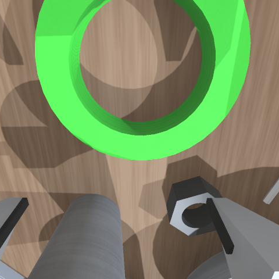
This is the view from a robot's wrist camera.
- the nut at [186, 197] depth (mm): 152
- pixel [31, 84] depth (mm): 136
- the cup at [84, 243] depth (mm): 125
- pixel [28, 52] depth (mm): 127
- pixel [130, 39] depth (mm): 126
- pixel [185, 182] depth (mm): 167
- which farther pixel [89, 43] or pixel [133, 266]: pixel [133, 266]
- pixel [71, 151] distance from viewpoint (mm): 157
